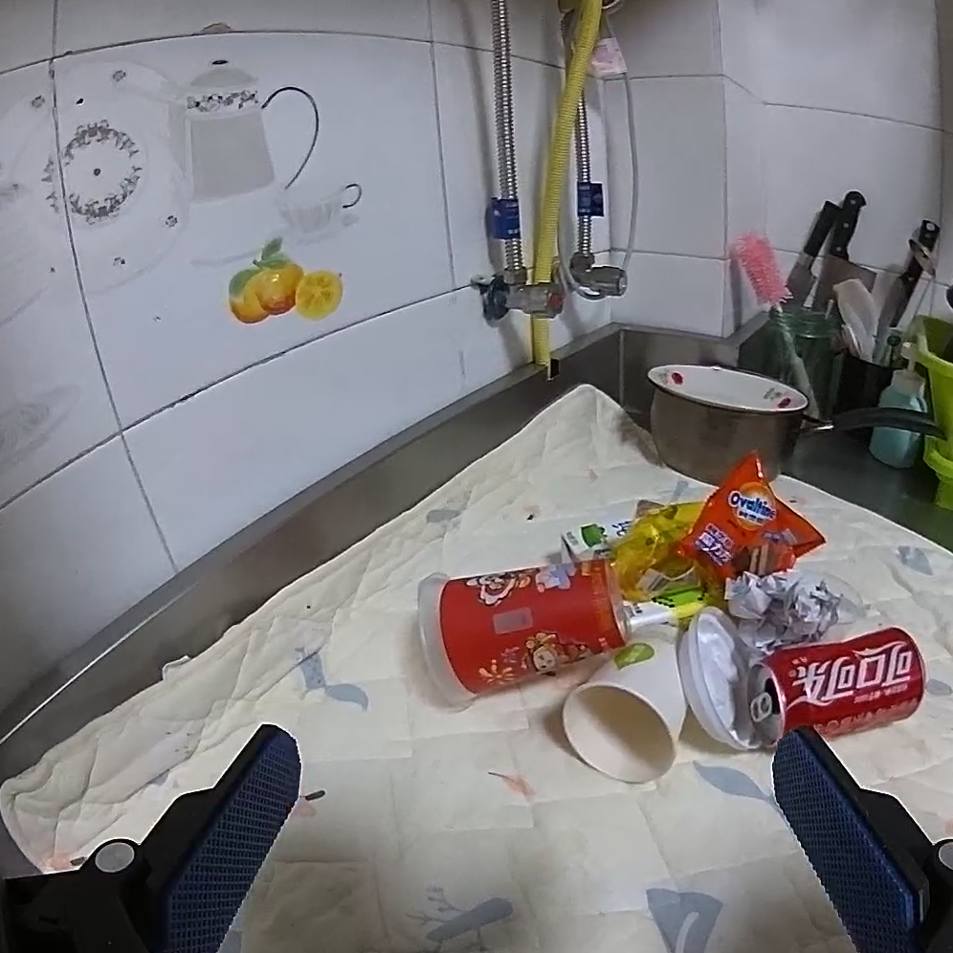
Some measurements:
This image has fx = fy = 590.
For the log: distance between the red printed cup at x=491, y=631 and the red cola can at x=863, y=682? Use meters. Return JSON. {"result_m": 0.229}
How wide does the hand have to open to take the red printed cup at x=491, y=631? Use meters. Return JSON. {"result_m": 0.064}
The red printed cup at x=491, y=631 length? Use meters. Return JSON. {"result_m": 0.124}
What's the depth of the red printed cup at x=491, y=631 in this frame? Use meters. Return JSON. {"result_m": 0.349}
